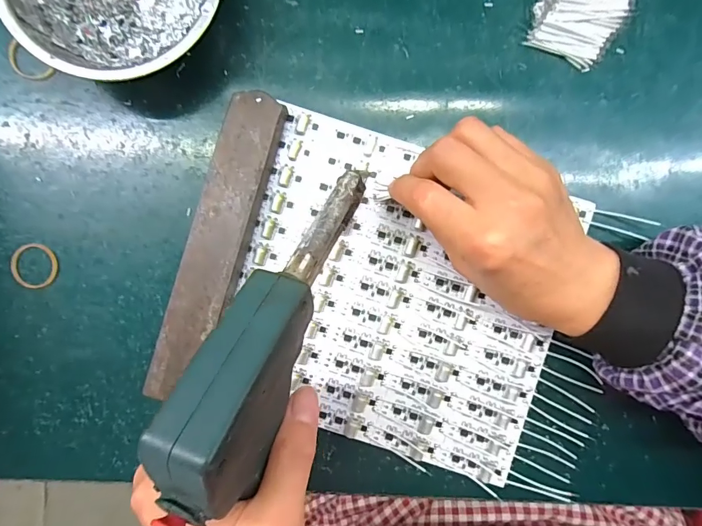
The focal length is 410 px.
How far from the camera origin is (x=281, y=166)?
0.269 metres

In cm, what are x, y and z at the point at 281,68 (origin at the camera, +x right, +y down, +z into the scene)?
(-4.6, -12.8, 26.9)

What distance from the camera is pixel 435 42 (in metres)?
0.269

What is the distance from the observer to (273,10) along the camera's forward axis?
0.267 m

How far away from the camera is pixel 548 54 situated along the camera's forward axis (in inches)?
10.57

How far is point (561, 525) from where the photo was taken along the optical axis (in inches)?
12.76

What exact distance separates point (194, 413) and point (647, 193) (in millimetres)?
297

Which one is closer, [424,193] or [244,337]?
[244,337]

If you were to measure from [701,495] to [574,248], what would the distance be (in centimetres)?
20.0

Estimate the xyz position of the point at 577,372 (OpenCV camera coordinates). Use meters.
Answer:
(0.148, 0.072, 0.268)

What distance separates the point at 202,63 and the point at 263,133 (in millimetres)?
69

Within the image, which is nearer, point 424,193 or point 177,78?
point 424,193

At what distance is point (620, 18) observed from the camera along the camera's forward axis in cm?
25.6

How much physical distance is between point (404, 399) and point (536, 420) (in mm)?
89

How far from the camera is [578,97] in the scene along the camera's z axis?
0.272 meters

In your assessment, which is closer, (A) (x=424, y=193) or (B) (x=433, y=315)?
(A) (x=424, y=193)

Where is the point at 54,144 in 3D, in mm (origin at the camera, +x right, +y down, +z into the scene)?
(-193, -77, 266)

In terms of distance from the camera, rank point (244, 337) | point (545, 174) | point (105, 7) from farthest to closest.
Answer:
point (105, 7) → point (545, 174) → point (244, 337)

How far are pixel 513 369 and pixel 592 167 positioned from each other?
14.4cm

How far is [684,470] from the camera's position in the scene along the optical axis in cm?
26.9

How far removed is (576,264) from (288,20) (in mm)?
231

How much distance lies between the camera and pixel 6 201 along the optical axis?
0.882ft

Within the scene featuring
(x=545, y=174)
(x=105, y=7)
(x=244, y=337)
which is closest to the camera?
(x=244, y=337)
